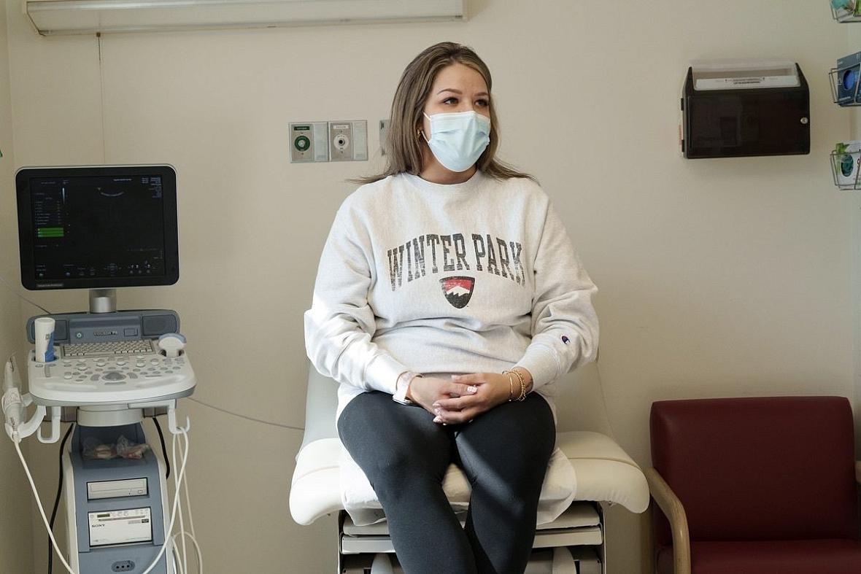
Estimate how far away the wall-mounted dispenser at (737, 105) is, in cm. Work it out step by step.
Endpoints: (680, 110), (809, 110)
Physical size ≈ 36.0 cm
Size in pixels = 809 − 680 = 129 px
Focal length ≈ 940 px
Depth = focal length × physical size ÷ size in pixels = 940 × 36.0 ÷ 129 = 262.3 cm
